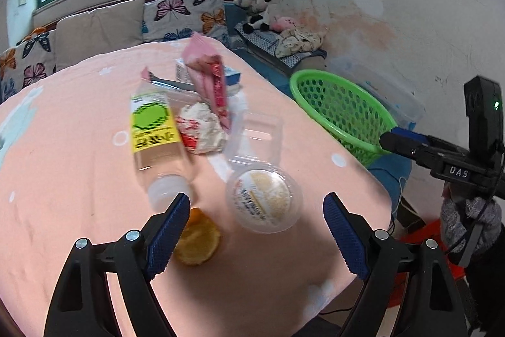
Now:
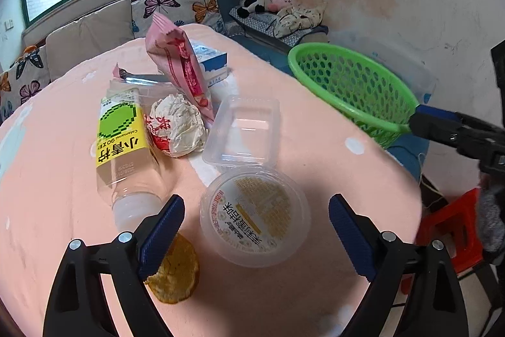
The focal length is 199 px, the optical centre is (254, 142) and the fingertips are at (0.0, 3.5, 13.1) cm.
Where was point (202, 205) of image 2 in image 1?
[227, 188]
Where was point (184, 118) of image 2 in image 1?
[210, 123]
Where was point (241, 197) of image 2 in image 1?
[253, 186]
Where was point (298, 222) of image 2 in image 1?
[293, 209]
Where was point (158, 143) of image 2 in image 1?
[184, 140]
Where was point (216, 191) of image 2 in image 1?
[236, 179]
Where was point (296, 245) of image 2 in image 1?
[291, 224]
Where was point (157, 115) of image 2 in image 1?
[188, 118]
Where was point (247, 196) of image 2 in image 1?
[258, 186]
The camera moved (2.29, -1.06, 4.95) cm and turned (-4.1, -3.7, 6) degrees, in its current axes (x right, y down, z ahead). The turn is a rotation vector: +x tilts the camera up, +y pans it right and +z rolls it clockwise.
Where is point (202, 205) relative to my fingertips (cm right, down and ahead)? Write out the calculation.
Match in image 1: (227, 188)
Lens distortion: too large to triangulate
Depth by eye ~ 11.5 cm
Right of the camera ~ -3.2 cm
Down from the camera ~ 3.9 cm
From the fingertips = (right, down, depth) - fingertips = (-3.2, 3.9, 11.5) - (0.0, 3.5, 13.1) = (-3.2, 0.4, -1.6) cm
Is that point where the fingertips would close? maybe
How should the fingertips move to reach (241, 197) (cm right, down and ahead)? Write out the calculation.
Match in image 1: (253, 186)
Lens distortion: small
With the camera's turn undone = (253, 186) rotated by (4.1, 3.7, -6) degrees = (270, 171)
Parallax in x = 270 - 241 = 29 px
Pixels from centre = 270 - 254 = 16 px
Depth = (focal length * move right - pixels from centre * move ahead) / parallax = (199 * 2.29 - 16 * 4.95) / 29 = (455.71 - 79.2) / 29 = 376.51 / 29 = 13.0 cm
Right of the camera = (x - centre x) * depth / focal length = (241 - 254) * 13.0 / 199 = -0.8 cm
Down from the camera = (y - centre y) * depth / focal length = (197 - 142) * 13.0 / 199 = 3.6 cm
From the fingertips = (right, down, depth) - fingertips = (-0.8, 3.6, 13.0) - (0.0, 3.5, 13.1) = (-0.8, 0.1, -0.1) cm
Is that point where the fingertips would close? yes
